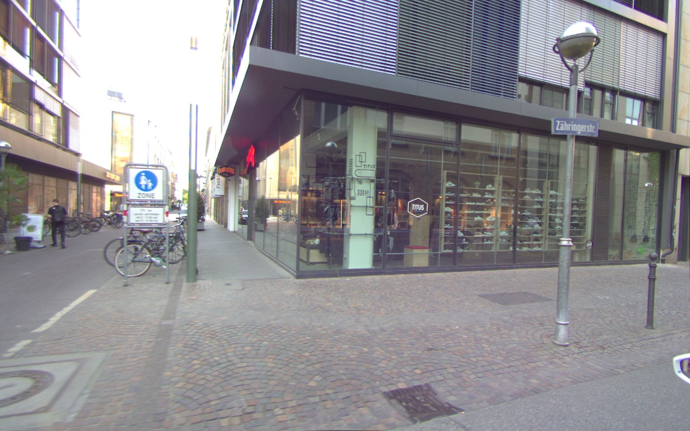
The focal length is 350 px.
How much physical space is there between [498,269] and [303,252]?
5.06 m

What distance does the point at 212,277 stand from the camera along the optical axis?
7091mm

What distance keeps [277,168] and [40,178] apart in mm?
22187

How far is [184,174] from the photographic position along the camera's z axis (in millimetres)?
6691

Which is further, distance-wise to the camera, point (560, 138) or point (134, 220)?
point (134, 220)

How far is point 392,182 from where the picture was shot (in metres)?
23.5

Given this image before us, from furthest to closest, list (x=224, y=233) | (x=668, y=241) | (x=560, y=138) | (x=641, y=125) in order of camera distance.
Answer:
(x=224, y=233)
(x=668, y=241)
(x=641, y=125)
(x=560, y=138)

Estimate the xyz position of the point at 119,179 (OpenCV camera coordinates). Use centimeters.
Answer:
(-406, -66, 631)

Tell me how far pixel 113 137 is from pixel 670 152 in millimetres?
69794

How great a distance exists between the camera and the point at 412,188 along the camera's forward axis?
2041 cm

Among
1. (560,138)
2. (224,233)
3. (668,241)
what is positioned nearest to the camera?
(560,138)

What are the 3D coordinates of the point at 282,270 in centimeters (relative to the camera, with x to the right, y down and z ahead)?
(-146, 113, 792)

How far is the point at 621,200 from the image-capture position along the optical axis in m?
13.5

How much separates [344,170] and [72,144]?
29409 millimetres

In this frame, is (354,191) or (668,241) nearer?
(354,191)

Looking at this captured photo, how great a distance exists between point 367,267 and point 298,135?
3187mm

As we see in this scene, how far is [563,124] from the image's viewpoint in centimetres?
416

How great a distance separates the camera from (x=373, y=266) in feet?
26.6

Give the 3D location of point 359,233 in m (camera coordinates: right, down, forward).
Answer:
(0.28, 0.35, 8.43)

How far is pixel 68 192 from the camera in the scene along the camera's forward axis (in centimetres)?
2726

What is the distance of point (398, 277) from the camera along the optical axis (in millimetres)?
7746

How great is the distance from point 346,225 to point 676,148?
42.5 ft

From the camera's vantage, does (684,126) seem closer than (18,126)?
Yes
